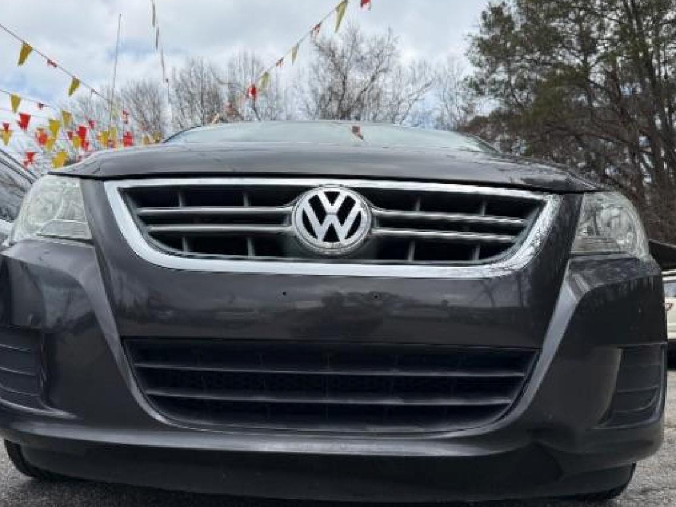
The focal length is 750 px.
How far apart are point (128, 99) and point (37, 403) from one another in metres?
24.6

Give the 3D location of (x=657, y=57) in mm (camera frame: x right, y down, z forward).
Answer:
(8818, -5430, 20951)

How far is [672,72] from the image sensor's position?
21.3 metres

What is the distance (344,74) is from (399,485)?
26.0 metres

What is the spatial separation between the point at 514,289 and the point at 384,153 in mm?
513

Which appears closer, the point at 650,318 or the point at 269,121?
the point at 650,318

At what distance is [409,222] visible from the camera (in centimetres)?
188

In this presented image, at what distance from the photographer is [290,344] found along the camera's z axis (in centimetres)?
175

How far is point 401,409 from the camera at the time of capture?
1818 millimetres

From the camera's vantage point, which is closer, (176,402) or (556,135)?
(176,402)

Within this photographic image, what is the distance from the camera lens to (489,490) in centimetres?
177

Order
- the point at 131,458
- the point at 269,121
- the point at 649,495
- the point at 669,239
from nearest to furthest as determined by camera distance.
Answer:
the point at 131,458 → the point at 649,495 → the point at 269,121 → the point at 669,239

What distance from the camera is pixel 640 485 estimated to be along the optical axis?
109 inches

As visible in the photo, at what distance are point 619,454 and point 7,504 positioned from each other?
181 cm

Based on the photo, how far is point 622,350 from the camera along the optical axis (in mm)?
1908

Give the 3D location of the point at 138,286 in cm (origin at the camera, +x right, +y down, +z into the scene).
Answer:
(-48, 8, 180)

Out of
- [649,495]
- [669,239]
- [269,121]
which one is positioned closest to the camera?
[649,495]

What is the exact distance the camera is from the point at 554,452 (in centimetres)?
179

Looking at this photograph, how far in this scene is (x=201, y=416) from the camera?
1.80 meters

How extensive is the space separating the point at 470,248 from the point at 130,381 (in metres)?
0.89

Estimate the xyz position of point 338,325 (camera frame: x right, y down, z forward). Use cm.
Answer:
(0, 17, 175)

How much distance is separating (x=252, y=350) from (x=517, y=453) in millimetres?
660

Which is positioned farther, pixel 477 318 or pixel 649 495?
pixel 649 495
